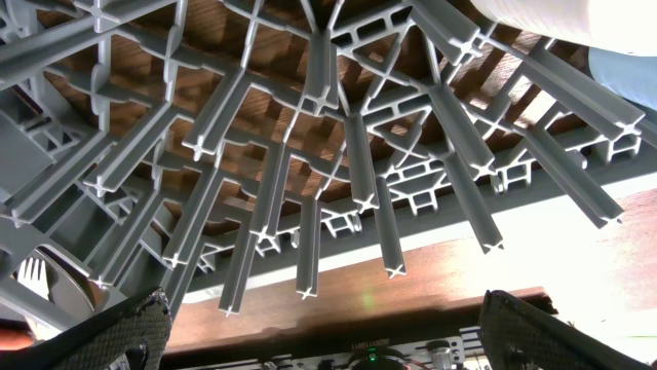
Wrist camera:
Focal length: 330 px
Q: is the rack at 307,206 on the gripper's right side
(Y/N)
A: N
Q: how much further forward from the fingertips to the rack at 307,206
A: About 14.6 centimetres along the axis.
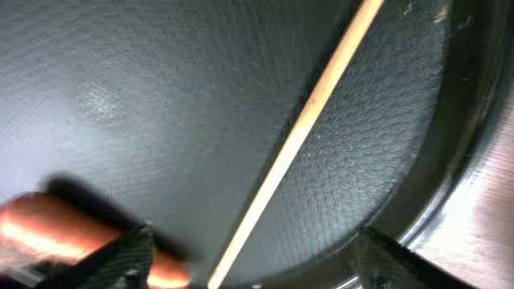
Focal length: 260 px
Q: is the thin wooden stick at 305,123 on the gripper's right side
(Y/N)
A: Y
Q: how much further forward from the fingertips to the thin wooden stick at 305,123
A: About 5.3 centimetres along the axis.
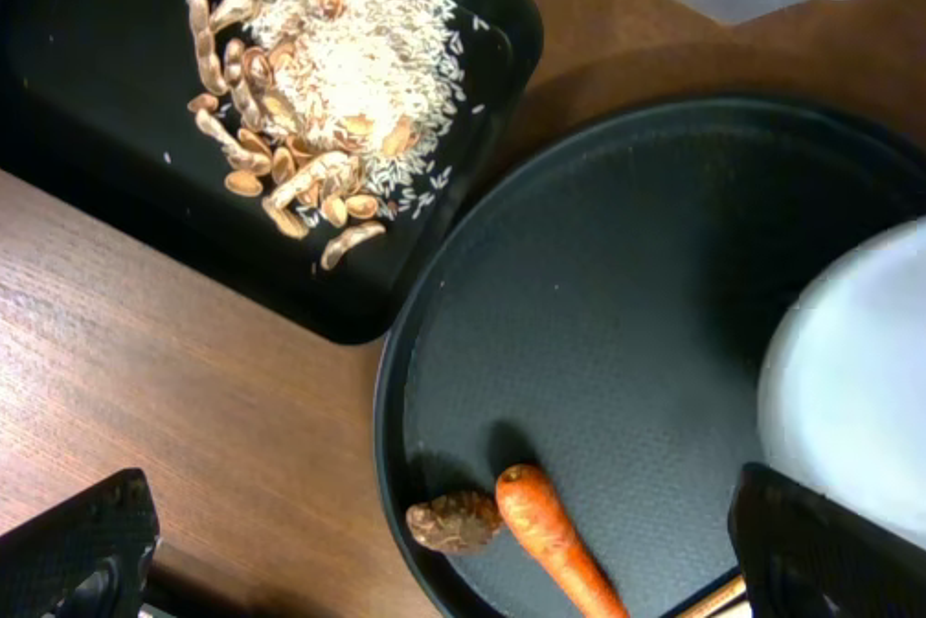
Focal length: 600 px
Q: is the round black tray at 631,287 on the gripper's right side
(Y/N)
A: Y
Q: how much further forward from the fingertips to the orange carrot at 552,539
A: About 16.4 centimetres along the axis.
